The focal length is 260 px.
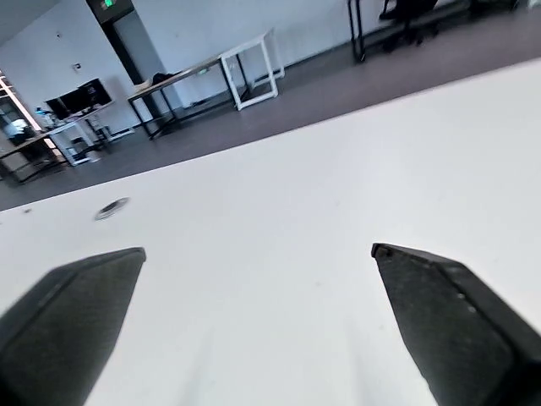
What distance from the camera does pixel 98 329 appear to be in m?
0.073

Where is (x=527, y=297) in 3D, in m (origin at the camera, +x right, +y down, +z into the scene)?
(0.146, 0.044, 0.142)

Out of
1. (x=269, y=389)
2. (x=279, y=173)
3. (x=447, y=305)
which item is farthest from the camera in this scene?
(x=279, y=173)

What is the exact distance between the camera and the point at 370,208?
236 mm

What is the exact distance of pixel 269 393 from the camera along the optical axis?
5.93 inches

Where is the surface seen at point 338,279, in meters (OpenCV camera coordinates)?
(0.052, 0.045, 0.191)

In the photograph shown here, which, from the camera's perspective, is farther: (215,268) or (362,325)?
(215,268)

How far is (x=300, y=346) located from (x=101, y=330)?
12.3 cm

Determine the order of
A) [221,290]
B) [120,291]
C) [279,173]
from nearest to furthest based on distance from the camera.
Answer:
[120,291]
[221,290]
[279,173]

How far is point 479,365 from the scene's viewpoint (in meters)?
0.053

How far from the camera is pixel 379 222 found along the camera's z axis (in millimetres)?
220

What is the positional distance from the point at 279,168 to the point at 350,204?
13.5cm

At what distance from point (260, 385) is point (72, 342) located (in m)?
0.123

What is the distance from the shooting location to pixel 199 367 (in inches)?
6.89

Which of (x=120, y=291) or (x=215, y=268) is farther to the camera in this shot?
(x=215, y=268)

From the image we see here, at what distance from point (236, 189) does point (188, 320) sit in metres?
0.190

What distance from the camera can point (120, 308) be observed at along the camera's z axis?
0.278 ft

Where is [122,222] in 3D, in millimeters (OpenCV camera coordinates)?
(-233, 4, 411)

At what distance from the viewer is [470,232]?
0.605ft

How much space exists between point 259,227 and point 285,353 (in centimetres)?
13.7

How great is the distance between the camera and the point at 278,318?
0.604ft

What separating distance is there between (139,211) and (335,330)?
0.363 metres

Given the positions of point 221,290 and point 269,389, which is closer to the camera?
point 269,389
